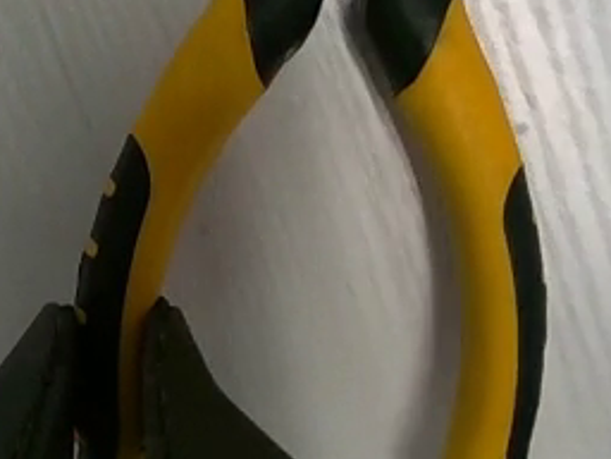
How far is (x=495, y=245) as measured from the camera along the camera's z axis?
5.72 inches

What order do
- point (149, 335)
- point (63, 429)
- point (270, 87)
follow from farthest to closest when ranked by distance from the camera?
point (270, 87)
point (149, 335)
point (63, 429)

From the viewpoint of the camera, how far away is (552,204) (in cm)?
15.8

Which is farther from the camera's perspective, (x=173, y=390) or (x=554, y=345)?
(x=554, y=345)

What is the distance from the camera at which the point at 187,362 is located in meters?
0.12

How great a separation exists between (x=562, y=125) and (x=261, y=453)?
0.09 metres

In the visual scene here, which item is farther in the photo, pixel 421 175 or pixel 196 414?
pixel 421 175

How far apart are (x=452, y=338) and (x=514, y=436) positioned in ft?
0.06

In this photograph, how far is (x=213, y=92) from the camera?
13.3 cm

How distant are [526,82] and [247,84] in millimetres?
47

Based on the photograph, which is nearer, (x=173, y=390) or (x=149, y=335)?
(x=173, y=390)

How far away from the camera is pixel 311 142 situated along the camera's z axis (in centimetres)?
15.5

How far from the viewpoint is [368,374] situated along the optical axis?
16.3 centimetres

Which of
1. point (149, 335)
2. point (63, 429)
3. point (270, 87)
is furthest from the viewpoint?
point (270, 87)

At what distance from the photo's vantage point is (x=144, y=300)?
13.9cm

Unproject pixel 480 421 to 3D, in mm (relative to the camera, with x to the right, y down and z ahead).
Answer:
(26, 30, 150)

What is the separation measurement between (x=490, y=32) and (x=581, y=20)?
14mm

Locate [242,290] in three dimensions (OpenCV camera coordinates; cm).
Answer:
(-1.1, 1.0, 16.0)

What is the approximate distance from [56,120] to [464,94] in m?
0.07

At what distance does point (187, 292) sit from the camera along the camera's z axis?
0.16 metres

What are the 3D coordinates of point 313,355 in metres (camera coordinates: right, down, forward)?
(0.001, 0.021, 0.162)

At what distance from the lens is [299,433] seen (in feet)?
0.54
